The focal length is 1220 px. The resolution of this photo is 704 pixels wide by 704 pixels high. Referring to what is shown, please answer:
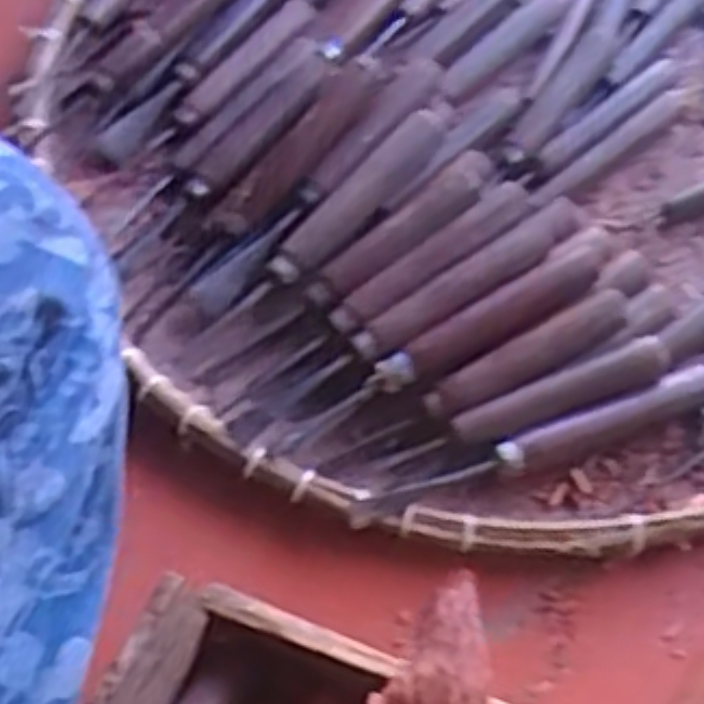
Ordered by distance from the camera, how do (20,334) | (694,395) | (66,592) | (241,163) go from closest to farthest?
(20,334), (66,592), (694,395), (241,163)

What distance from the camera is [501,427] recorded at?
56.0 centimetres

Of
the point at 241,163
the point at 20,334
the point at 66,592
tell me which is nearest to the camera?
the point at 20,334

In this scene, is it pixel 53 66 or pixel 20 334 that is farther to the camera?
pixel 53 66

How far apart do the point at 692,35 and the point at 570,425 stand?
265 millimetres

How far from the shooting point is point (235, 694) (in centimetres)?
47.5

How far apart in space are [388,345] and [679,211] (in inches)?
7.26

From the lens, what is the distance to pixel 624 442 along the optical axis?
22.36 inches

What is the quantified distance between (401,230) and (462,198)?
0.114ft

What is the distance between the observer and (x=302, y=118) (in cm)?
63.5

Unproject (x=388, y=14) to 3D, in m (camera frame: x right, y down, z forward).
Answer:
(0.022, -0.198, 0.709)

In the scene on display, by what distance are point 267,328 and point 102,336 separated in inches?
6.31

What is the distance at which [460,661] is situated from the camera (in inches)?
9.41

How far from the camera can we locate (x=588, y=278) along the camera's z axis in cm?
58.4

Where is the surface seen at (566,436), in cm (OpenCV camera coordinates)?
(10.1, 3.9, 56.6)

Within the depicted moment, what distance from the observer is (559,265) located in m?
0.590

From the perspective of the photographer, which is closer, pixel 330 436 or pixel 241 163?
pixel 330 436

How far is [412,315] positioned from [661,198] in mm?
169

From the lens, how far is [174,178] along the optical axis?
2.105 feet

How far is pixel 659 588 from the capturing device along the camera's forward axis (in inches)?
21.38

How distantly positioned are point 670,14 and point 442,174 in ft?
0.634

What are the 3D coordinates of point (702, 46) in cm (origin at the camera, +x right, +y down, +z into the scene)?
(20.2, -17.7, 68.1)

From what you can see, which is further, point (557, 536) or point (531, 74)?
point (531, 74)
